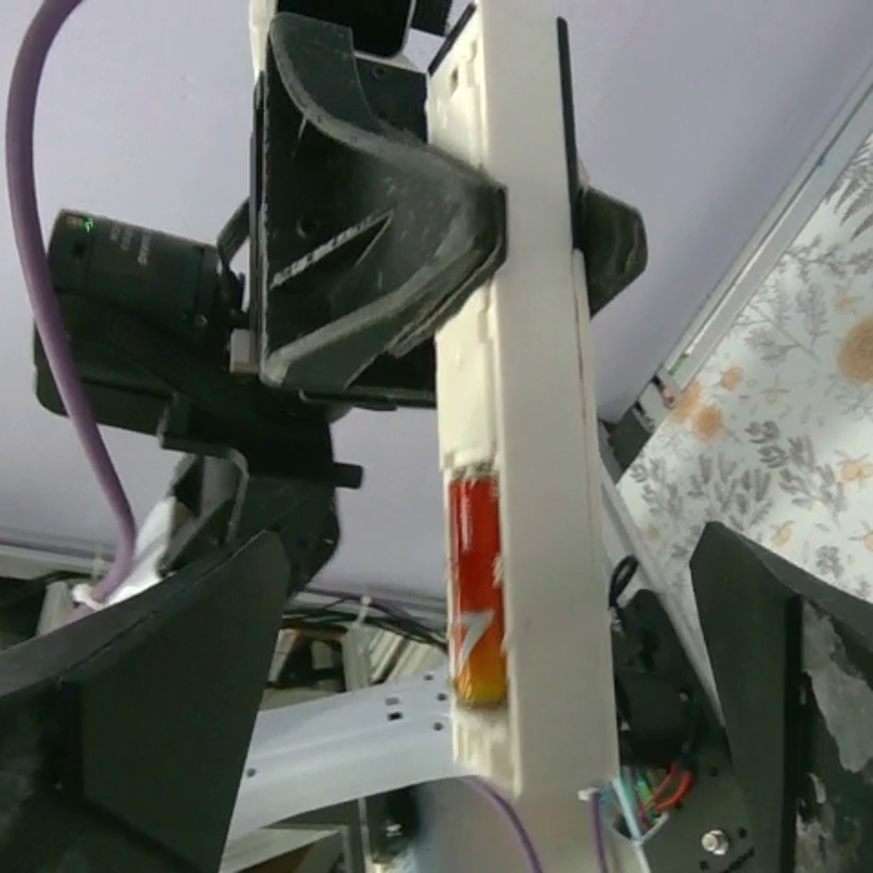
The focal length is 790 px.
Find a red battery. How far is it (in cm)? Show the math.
Position in the image: (477, 626)
Opposite edges: (471, 470), (480, 706)
Apparent size = √((480 − 471)² + (706 − 470)²) = 236 px
Real size ≈ 4.4 cm
Depth = focal length × real size / apparent size = 790 × 4.4 / 236 = 14.7 cm
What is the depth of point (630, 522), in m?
0.65
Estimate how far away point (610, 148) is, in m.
0.60
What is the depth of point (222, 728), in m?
0.12
